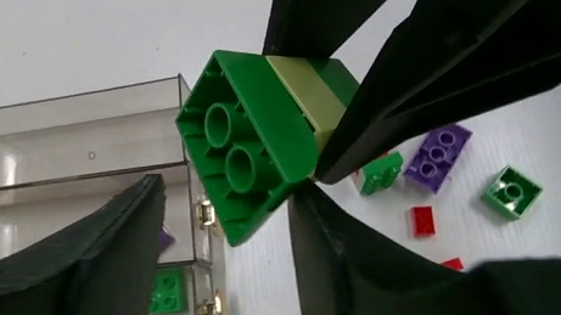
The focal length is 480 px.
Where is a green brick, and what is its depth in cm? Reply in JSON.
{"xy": [511, 192], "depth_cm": 38.8}
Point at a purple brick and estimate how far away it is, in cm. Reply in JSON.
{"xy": [441, 148], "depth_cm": 39.8}
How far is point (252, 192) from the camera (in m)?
0.13
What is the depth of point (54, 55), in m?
0.52
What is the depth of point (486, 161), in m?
0.41
